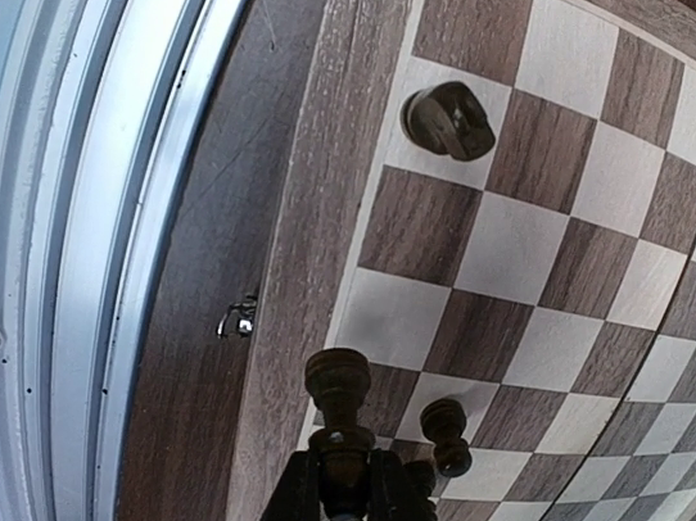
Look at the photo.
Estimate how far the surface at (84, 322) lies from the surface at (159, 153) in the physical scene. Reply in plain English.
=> Roughly 8.1cm.
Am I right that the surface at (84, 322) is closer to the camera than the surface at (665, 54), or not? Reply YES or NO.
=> NO.
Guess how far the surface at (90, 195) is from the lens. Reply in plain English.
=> Looks like 14.0cm.
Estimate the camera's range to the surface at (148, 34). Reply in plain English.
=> That's 12.2cm.
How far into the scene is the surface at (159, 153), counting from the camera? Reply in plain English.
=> That's 13.6cm.
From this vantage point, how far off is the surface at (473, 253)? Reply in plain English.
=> The camera is 12.4cm from the surface at (473, 253).
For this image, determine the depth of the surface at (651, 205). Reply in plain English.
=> 11.9cm or so.
